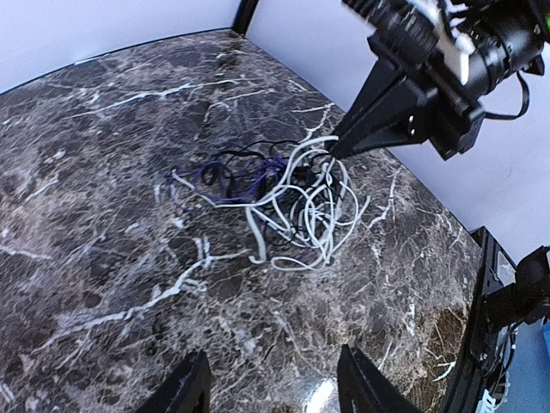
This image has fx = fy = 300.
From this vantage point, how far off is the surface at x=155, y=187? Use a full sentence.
The surface at x=155, y=187 appears at a camera distance of 298 millimeters.
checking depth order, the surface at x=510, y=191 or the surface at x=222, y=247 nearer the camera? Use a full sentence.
Looking at the surface at x=510, y=191 and the surface at x=222, y=247, what sits nearer the lens is the surface at x=222, y=247.
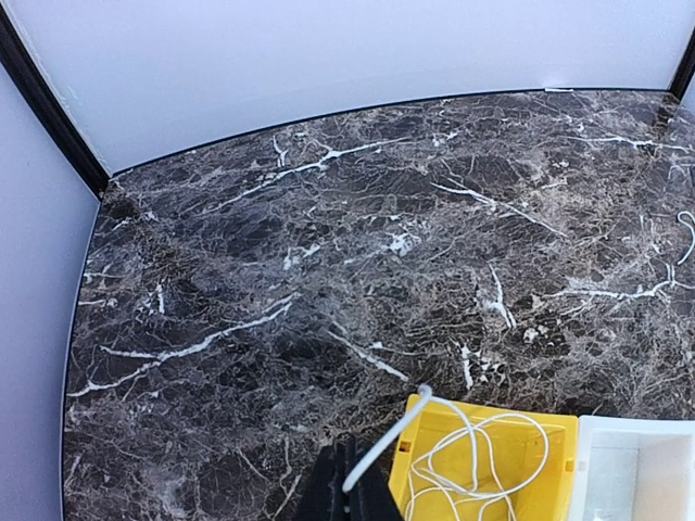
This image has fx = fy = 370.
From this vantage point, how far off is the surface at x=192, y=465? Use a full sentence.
The surface at x=192, y=465 appears at a camera distance of 280 millimeters.
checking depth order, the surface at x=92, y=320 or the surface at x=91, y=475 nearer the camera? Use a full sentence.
Looking at the surface at x=92, y=320 and the surface at x=91, y=475, what sits nearer the lens is the surface at x=91, y=475.
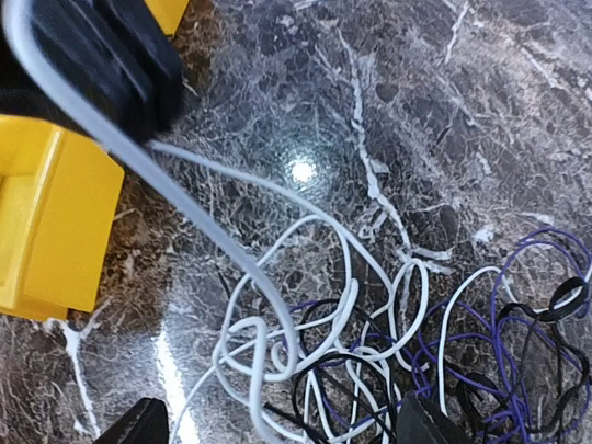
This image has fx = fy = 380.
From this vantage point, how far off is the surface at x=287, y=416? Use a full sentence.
The surface at x=287, y=416 appears at a camera distance of 180 millimeters.
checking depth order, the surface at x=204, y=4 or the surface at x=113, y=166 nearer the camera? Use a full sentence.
Looking at the surface at x=204, y=4 and the surface at x=113, y=166, what sits nearer the lens is the surface at x=113, y=166.
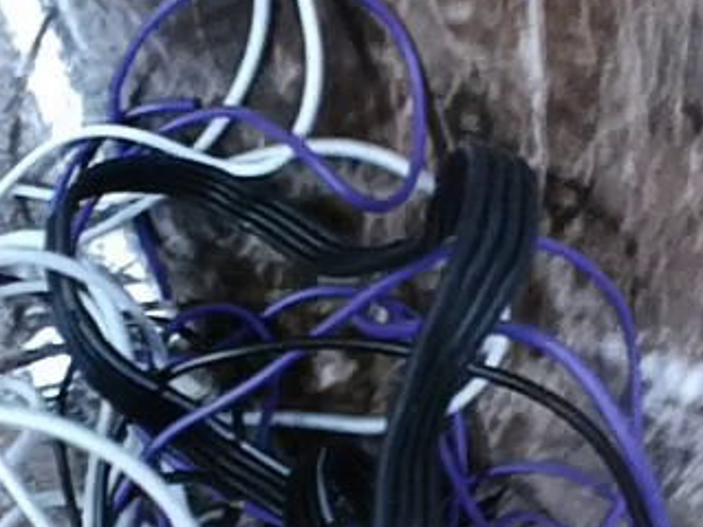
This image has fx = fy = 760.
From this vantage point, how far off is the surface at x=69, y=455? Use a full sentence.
The surface at x=69, y=455 appears at a camera distance of 128 millimeters.
